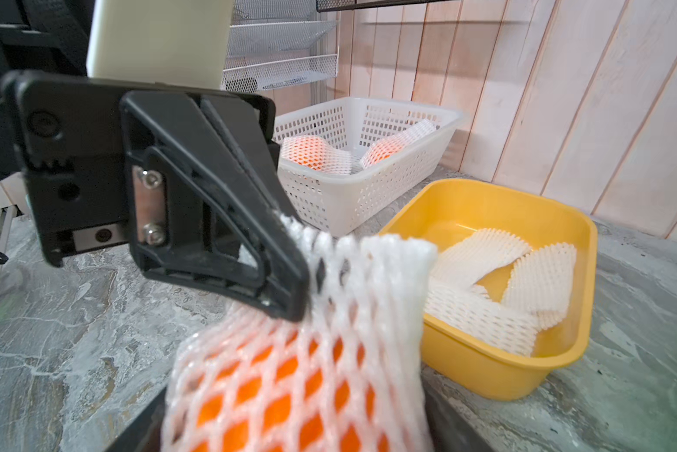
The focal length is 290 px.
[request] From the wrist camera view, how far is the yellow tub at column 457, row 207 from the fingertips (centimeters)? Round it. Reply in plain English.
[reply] Something like 37 centimetres.
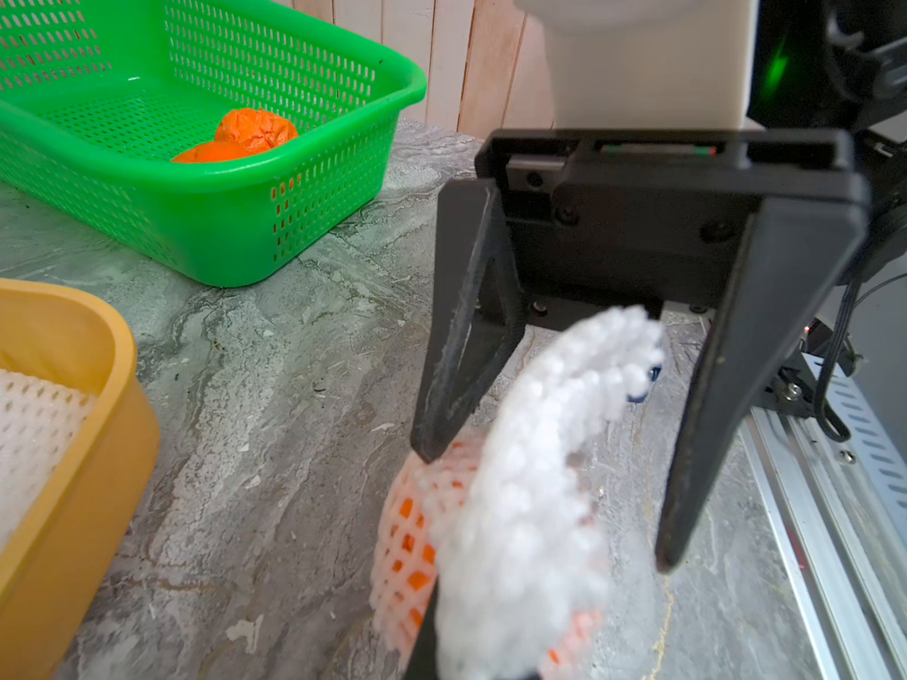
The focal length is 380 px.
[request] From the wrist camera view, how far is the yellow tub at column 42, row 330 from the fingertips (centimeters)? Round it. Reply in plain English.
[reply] Something like 20 centimetres.
